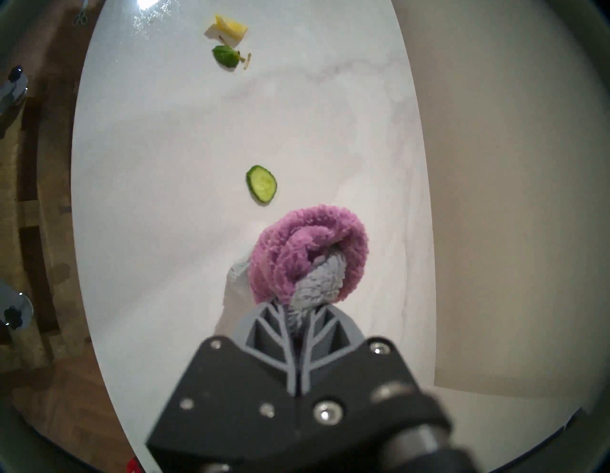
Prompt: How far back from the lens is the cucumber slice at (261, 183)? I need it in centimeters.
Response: approximately 19.1 cm

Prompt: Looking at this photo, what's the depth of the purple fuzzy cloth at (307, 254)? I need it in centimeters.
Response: approximately 10.2 cm

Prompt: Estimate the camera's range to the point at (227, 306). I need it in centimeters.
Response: approximately 16.2 cm

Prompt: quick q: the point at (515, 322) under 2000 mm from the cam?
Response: yes

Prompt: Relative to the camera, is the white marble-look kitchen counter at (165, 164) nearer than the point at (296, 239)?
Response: no

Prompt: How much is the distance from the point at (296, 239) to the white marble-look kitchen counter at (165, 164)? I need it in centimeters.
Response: approximately 9.9 cm

